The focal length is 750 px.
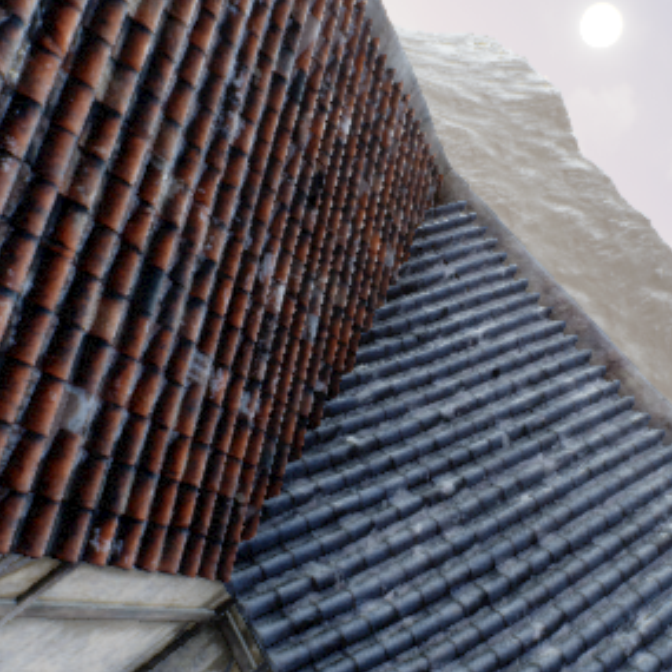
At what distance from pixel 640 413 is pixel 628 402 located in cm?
14

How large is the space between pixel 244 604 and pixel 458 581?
136 cm

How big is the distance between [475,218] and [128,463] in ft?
16.0

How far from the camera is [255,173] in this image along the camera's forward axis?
4.42 meters

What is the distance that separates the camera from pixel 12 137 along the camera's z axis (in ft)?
9.48

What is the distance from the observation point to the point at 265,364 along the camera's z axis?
4642mm

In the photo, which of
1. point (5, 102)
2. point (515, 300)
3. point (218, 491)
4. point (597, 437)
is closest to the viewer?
point (5, 102)

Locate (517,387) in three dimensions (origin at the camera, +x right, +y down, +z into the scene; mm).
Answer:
(1523, 425, 6076)

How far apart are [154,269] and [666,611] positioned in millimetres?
3977

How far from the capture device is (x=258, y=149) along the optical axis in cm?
445

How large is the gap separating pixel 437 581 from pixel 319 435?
127 centimetres

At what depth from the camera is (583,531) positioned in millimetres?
5215

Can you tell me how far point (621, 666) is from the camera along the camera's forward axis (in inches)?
183

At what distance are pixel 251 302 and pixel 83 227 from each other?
56.8 inches

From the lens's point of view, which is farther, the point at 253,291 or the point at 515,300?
the point at 515,300

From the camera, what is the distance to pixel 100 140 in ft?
10.8

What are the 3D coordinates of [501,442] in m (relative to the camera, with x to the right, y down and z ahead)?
(1.29, 0.81, 5.65)

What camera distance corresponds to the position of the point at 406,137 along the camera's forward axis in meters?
6.69

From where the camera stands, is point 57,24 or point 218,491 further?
point 218,491

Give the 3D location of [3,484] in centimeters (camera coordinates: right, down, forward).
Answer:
(-120, 55, 301)

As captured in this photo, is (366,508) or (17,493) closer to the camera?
(17,493)

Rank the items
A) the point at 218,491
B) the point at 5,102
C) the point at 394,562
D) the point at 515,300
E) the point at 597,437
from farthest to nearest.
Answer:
the point at 515,300 > the point at 597,437 > the point at 394,562 > the point at 218,491 > the point at 5,102

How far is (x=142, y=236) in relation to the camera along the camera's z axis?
354cm
